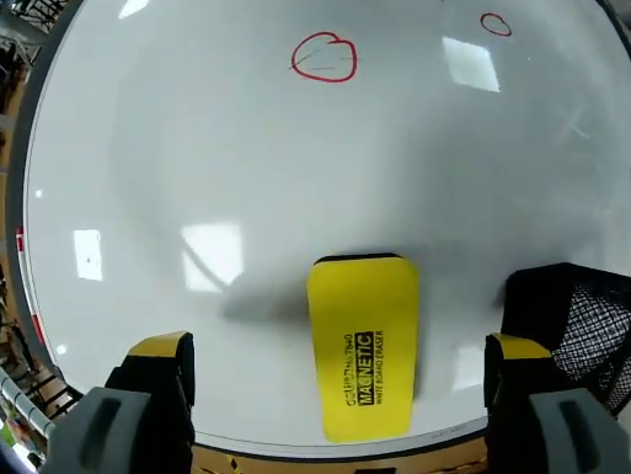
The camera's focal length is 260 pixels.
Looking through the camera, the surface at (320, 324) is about 111 millimetres away.
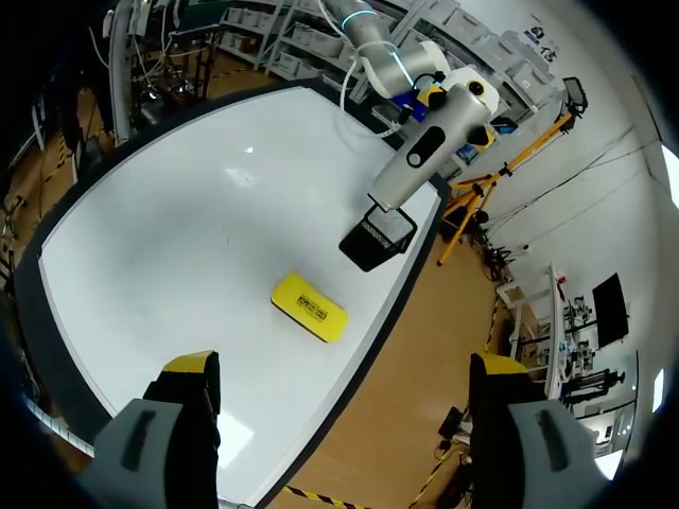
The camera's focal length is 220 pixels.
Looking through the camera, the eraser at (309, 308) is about 296 millimetres away.
